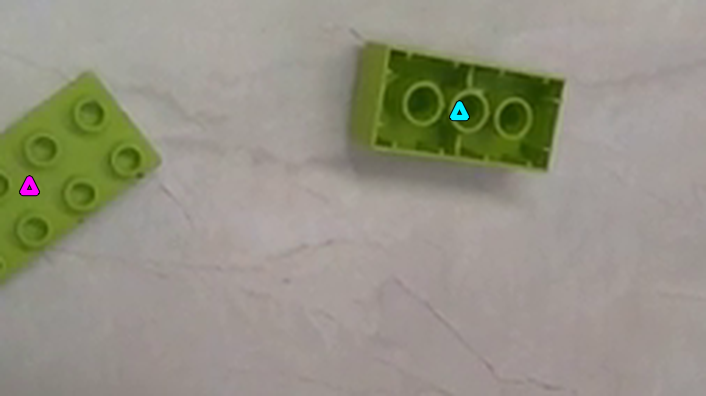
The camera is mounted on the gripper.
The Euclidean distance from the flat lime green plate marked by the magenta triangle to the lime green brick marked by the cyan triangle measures 131 mm.
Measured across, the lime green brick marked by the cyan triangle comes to 30 mm.
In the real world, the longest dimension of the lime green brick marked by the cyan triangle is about 69 mm.
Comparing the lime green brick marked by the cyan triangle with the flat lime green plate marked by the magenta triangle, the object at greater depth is the lime green brick.
